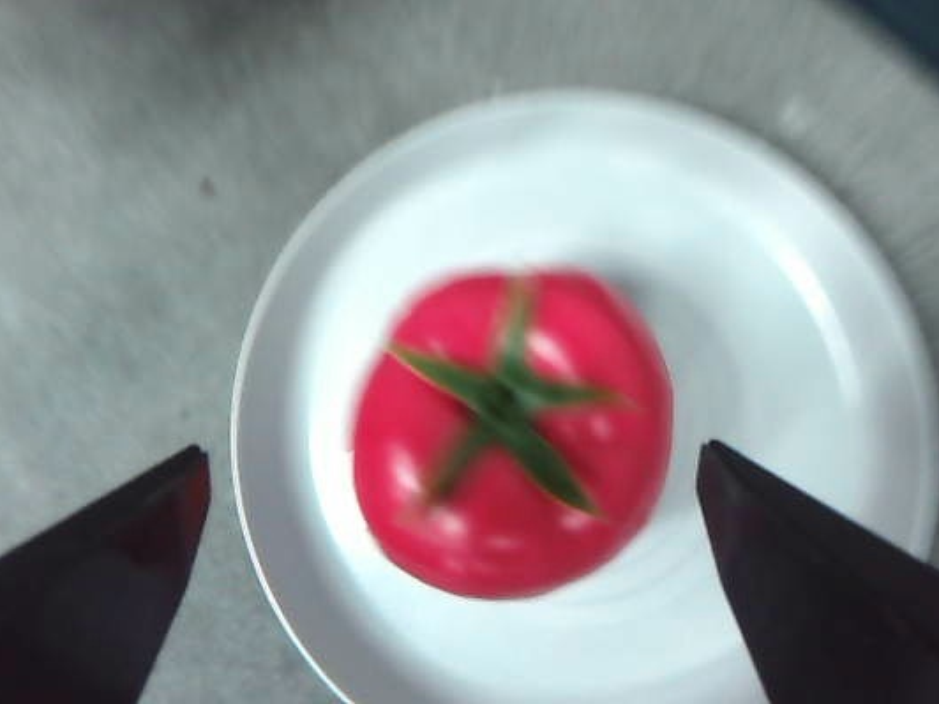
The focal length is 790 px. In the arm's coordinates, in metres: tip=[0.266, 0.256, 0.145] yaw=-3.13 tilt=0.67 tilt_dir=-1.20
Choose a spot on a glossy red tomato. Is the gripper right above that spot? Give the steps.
Glossy red tomato: at (510, 431)
Going straight down, the gripper lands at: (518, 473)
Error right in the image ≈ -0.002 m
Error up in the image ≈ 0.008 m
Image right, in the arm's axes = (cos(yaw), sin(yaw)) = (cos(-3.13), sin(-3.13)) = (-1.000, -0.012)
Image up, in the arm's axes = (-sin(yaw), cos(yaw)) = (0.012, -1.000)
Move = error right × image right + error up × image up = -0.002 × (-1.000, -0.012) + 0.008 × (0.012, -1.000) = (0.002, -0.008) m
Target = tip + move = (0.266, 0.256) + (0.002, -0.008) = (0.268, 0.248) m
Length of the move = √(0.002² + (-0.008)²) = 0.008 m
Lined up (within 0.02 m)? 0.008 < 0.02, so yes
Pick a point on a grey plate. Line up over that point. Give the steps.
Grey plate: at (811, 299)
Going straight down, the gripper lands at: (518, 473)
Error right in the image ≈ 0.070 m
Error up in the image ≈ 0.046 m
Image right, in the arm's axes = (cos(yaw), sin(yaw)) = (cos(-3.13), sin(-3.13)) = (-1.000, -0.012)
Image up, in the arm's axes = (-sin(yaw), cos(yaw)) = (0.012, -1.000)
Move = error right × image right + error up × image up = 0.070 × (-1.000, -0.012) + 0.046 × (0.012, -1.000) = (-0.069, -0.047) m
Target = tip + move = (0.266, 0.256) + (-0.069, -0.047) = (0.197, 0.209) m
Length of the move = √((-0.069)² + (-0.047)²) = 0.083 m
Lined up before the move (within 0.02 m)? 0.083 ≥ 0.02, so no
